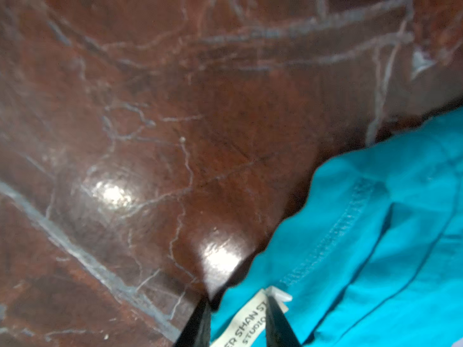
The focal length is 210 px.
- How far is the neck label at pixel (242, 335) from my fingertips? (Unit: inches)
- Close to 0.6 in.
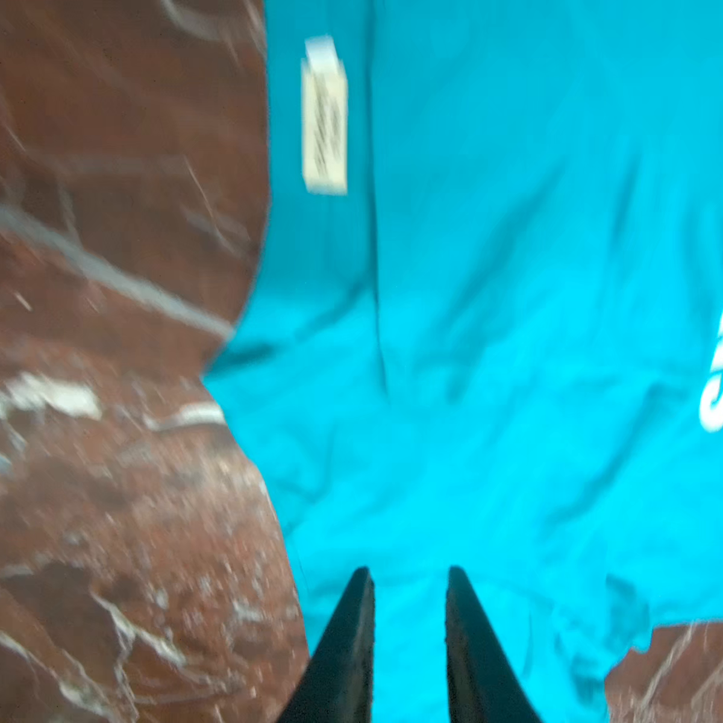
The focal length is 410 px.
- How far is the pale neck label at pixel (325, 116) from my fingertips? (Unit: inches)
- Close to 6.1 in.
